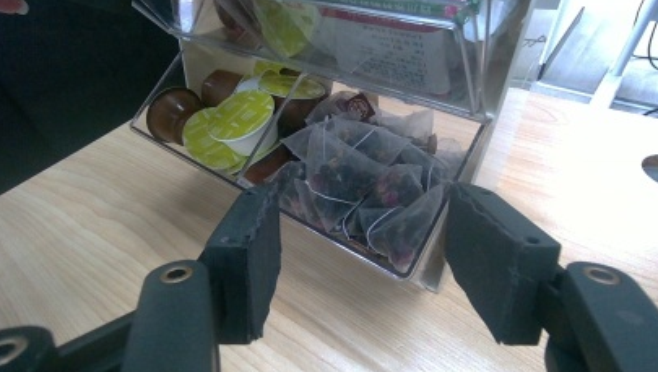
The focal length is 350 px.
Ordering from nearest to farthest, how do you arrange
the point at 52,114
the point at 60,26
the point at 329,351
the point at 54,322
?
the point at 329,351
the point at 54,322
the point at 60,26
the point at 52,114

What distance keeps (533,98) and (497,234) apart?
0.402 m

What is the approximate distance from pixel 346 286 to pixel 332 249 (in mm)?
35

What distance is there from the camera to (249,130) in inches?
9.74

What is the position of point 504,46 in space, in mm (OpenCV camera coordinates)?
(80, -64, 159)

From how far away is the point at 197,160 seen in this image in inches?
10.59

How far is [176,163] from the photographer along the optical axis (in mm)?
379

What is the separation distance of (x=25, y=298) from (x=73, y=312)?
0.049m

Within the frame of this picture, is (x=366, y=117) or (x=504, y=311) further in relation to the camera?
(x=366, y=117)

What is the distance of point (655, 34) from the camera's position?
1.745 m

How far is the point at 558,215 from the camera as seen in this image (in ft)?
0.931

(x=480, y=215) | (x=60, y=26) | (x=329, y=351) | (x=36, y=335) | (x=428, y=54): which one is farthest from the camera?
(x=60, y=26)

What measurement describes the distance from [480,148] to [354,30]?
87mm

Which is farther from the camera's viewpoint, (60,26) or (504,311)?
(60,26)

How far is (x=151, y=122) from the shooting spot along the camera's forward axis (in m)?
0.297

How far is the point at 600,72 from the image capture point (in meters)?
1.549

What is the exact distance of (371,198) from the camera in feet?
0.737

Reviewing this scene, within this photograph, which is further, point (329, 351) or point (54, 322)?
point (54, 322)

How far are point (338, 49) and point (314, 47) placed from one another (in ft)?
0.073

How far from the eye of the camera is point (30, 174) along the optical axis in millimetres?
970

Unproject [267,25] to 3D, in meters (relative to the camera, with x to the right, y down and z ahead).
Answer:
(-0.036, -0.095, 0.209)

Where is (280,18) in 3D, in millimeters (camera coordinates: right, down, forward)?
(-28, -96, 202)

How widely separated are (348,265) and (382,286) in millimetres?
31
